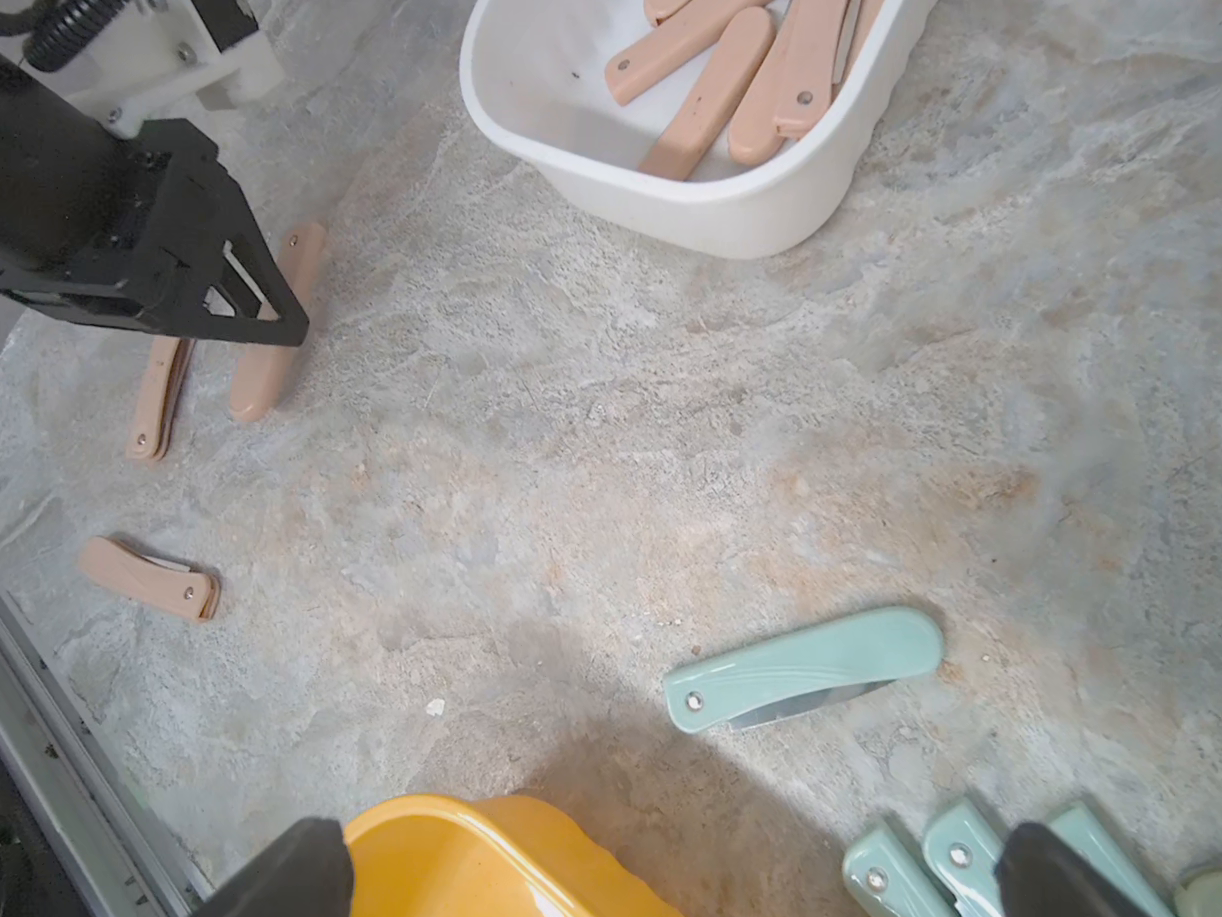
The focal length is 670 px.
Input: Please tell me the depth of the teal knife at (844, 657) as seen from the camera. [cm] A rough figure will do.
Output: about 23 cm
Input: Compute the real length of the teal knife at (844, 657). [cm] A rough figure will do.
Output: about 10 cm
